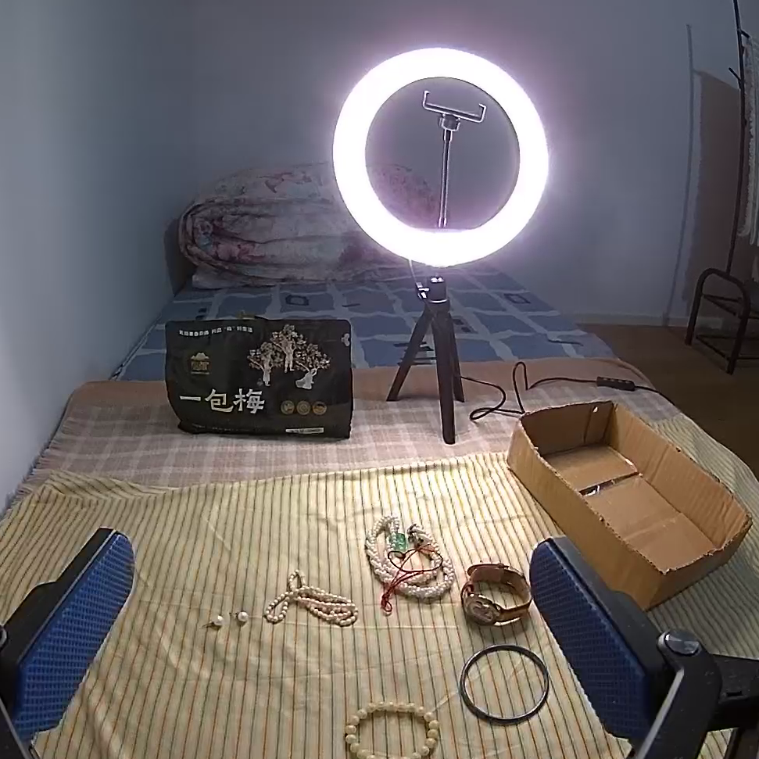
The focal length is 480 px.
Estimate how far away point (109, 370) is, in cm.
83.9
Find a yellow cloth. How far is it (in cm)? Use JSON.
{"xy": [196, 751], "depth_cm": 25.5}
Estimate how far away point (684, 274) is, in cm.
182.6
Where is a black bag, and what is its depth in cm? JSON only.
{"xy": [252, 377], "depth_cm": 58.5}
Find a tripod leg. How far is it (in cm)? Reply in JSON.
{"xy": [422, 324], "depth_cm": 60.5}
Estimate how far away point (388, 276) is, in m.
1.332
